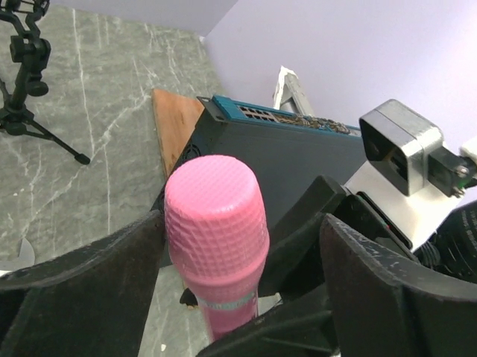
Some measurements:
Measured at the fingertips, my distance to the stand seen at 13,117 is 41.1 cm.
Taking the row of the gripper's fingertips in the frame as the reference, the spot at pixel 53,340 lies below it.
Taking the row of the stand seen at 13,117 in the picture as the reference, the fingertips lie below it.
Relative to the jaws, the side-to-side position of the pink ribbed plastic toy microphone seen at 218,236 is 0.7 cm left.
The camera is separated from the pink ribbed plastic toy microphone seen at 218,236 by 11.8 cm.
